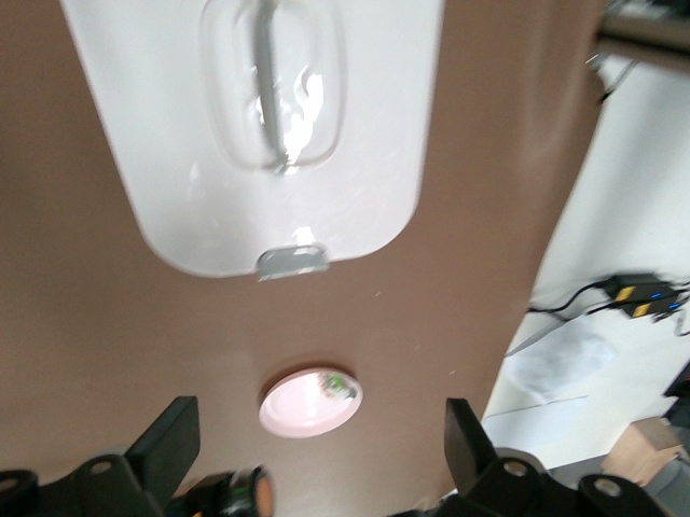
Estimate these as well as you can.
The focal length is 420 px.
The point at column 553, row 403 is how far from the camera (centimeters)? 102.6
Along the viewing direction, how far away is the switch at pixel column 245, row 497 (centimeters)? 26.4
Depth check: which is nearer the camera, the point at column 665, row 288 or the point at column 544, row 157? point at column 544, row 157
